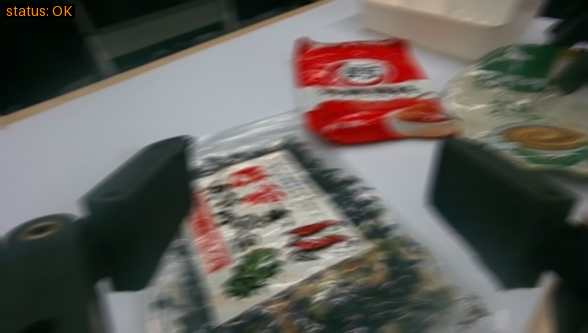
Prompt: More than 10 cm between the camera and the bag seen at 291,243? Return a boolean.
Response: true

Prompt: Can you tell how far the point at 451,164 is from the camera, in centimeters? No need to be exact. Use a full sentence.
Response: Measured from the camera, the point at 451,164 is 9 cm away.

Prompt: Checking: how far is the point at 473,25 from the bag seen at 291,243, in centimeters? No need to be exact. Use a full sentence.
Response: The distance of the point at 473,25 from the bag seen at 291,243 is about 36 cm.

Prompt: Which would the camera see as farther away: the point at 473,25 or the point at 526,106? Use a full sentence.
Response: Looking at the point at 473,25 and the point at 526,106, the one further back is the point at 473,25.

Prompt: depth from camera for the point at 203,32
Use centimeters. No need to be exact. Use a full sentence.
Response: The point at 203,32 is at a depth of 186 cm.

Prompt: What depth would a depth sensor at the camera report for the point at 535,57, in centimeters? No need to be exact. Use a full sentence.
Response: The point at 535,57 appears at a camera distance of 31 cm.

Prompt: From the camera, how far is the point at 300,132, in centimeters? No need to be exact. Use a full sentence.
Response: The picture puts the point at 300,132 at a depth of 31 cm.

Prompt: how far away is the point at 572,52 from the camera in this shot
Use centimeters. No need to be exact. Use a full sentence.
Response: From where the picture was taken, the point at 572,52 is about 30 cm away.

